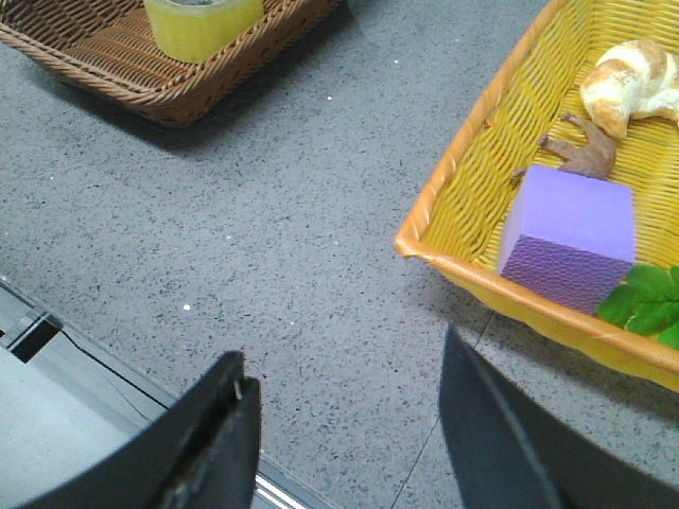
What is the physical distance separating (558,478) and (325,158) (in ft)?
1.276

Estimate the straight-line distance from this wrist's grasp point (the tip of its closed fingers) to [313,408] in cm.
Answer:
20.4

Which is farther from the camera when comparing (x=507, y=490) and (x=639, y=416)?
(x=639, y=416)

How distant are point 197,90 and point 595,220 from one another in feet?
0.977

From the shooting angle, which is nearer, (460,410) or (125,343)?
(460,410)

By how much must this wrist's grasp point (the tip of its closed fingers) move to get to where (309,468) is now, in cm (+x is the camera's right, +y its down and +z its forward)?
(-1.8, 9.2, 17.2)

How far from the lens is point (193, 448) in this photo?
3.02 inches

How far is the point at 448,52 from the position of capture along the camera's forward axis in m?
0.528

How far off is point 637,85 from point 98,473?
0.453 meters

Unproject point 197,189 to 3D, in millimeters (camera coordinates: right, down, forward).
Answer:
(-111, -43, 421)

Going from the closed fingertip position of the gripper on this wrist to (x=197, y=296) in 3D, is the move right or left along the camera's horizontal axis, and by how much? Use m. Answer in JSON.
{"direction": "left", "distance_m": 0.098}

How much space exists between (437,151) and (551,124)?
9.6 cm

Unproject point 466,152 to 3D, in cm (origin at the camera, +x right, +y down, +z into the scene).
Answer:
(8.6, -6.0, 34.7)

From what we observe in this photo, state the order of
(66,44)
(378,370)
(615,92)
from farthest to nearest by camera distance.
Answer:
(66,44), (615,92), (378,370)

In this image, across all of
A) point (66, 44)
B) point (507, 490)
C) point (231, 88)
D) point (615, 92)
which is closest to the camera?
point (507, 490)

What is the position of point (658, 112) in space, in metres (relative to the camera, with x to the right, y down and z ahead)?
(0.260, -0.104, 0.425)

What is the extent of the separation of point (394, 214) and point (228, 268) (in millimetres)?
130

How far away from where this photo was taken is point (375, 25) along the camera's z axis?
560 mm

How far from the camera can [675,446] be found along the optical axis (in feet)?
0.952

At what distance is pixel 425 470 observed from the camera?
0.940 ft

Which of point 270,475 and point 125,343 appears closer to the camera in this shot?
point 270,475

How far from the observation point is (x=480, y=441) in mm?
90

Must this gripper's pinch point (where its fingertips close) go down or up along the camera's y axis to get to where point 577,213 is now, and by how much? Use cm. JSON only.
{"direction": "up", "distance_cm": 4.8}

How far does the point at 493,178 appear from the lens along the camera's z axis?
1.216ft

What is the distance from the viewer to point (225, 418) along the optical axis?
92 mm

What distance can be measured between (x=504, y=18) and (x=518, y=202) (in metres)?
0.330

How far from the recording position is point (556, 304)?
0.263m
